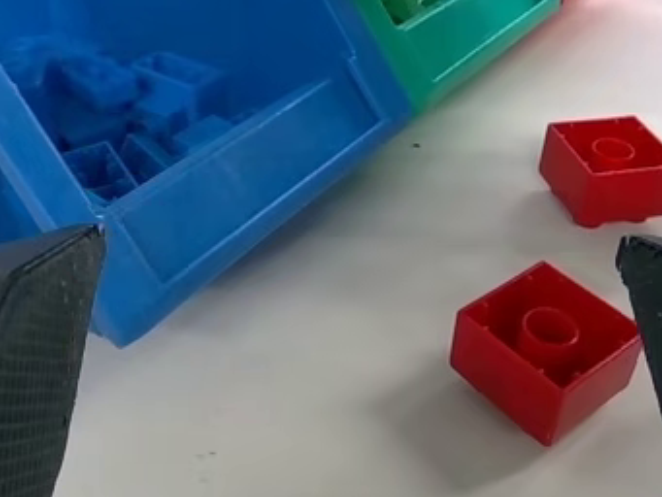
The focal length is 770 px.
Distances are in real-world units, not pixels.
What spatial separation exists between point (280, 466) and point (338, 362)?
3.5cm

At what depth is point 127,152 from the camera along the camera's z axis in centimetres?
24.6

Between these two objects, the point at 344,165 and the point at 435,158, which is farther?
the point at 435,158

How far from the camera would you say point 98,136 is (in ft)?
0.821

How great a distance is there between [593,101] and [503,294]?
153mm

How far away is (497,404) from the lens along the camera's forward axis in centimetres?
18.6

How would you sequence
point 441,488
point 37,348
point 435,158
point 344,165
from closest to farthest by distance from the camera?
point 37,348 < point 441,488 < point 344,165 < point 435,158

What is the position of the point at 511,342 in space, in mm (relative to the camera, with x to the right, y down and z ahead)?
(45, 23, 193)

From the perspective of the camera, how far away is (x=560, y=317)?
0.607ft

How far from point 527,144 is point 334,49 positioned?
0.094m

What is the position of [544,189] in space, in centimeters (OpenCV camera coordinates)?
(7.3, -2.1, 26.4)

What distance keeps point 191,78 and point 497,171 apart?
11.3 cm

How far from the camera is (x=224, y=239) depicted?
0.620 feet

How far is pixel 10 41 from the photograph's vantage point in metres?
0.279

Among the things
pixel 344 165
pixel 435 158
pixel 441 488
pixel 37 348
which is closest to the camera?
pixel 37 348

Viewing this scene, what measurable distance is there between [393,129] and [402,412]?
0.088m

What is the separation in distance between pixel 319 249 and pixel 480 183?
0.216ft

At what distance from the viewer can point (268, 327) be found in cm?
21.4

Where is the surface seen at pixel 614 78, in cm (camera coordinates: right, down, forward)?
(12.1, -7.3, 32.4)

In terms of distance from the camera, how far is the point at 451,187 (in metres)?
0.265

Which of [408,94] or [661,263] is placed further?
[408,94]

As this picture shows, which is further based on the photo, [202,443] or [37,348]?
[202,443]

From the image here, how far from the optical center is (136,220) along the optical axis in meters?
0.176
